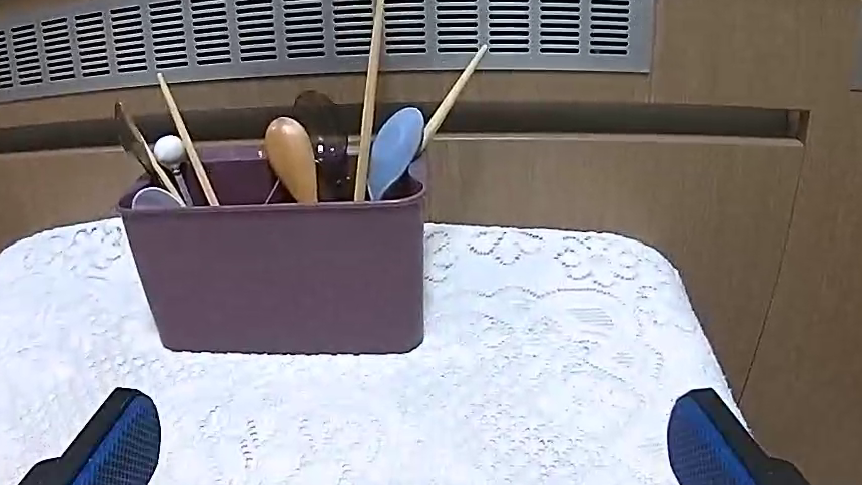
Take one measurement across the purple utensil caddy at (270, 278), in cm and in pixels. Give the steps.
Actual size ≈ 11.9 cm
Edge pixels: (270, 353), (272, 172)
Size in the image = √((272 - 270)² + (353 - 172)²) = 181 px
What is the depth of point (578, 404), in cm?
32.5
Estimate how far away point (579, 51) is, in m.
0.432
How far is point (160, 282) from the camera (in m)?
0.358
